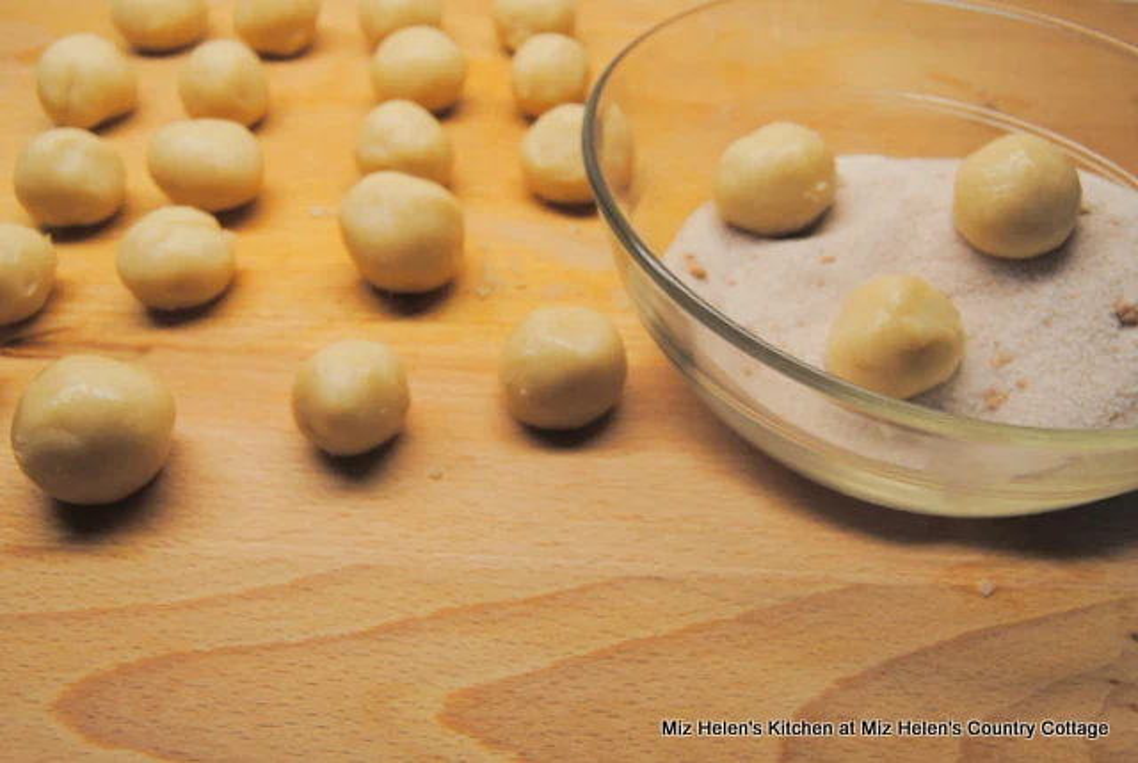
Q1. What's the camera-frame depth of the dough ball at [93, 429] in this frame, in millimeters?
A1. ~337 mm

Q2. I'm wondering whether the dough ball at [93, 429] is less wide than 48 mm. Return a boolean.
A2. true

